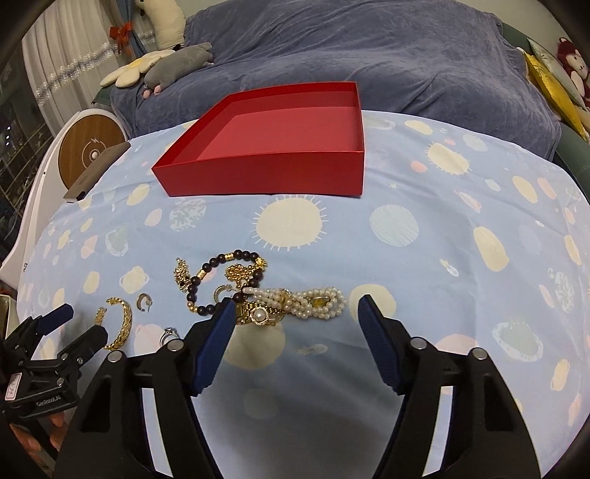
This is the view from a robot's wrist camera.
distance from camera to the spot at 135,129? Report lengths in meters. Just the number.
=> 0.919
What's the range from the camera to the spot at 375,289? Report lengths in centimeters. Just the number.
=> 15.8
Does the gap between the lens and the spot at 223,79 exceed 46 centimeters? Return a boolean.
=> true
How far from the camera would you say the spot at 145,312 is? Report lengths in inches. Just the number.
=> 6.6
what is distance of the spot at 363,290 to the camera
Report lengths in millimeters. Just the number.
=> 160
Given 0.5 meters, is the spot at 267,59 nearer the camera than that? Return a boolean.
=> false
